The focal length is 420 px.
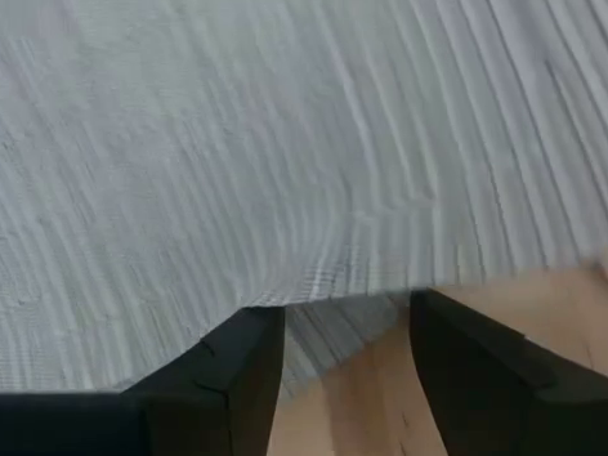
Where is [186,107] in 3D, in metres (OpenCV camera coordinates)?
(-0.037, -0.037, 0.129)

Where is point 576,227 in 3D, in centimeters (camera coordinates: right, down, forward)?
(7.2, 0.0, 10.9)

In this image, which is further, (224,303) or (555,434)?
(224,303)

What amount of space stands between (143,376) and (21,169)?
7.9 centimetres

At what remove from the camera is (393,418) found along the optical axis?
0.355 ft

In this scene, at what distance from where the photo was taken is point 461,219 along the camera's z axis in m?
0.112

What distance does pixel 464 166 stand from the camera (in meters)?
0.114

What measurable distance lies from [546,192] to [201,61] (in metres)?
0.107

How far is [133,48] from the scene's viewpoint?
13.5 cm

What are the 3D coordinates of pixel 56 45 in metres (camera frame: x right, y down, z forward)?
(-0.083, -0.061, 0.139)

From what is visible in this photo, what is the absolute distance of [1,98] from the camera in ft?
0.460

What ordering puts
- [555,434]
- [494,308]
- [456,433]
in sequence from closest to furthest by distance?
[555,434]
[456,433]
[494,308]

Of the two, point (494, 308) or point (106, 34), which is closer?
point (494, 308)

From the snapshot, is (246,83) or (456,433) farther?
(246,83)

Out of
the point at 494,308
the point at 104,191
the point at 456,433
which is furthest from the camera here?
the point at 104,191

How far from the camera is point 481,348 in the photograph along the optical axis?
0.229ft

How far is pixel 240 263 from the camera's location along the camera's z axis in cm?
12.2

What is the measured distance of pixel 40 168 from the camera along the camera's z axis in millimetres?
135

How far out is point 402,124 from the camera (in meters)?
0.116

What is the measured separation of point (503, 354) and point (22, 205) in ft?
0.470

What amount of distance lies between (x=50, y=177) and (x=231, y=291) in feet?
0.233

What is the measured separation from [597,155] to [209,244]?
0.110 metres

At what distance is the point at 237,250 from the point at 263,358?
0.051 m
